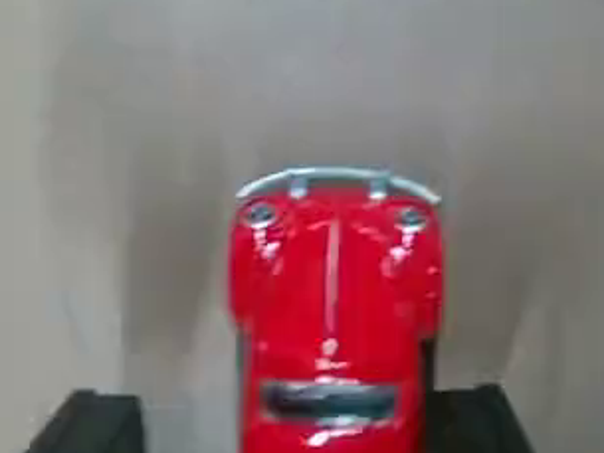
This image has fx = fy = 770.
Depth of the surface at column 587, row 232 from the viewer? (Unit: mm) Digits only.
173
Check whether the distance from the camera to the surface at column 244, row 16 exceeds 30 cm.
Nope.
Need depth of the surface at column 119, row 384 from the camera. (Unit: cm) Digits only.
18.9
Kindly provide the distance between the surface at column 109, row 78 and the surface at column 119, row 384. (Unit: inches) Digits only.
2.9
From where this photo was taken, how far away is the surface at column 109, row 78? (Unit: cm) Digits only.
17.6
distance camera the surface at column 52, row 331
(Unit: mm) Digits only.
188
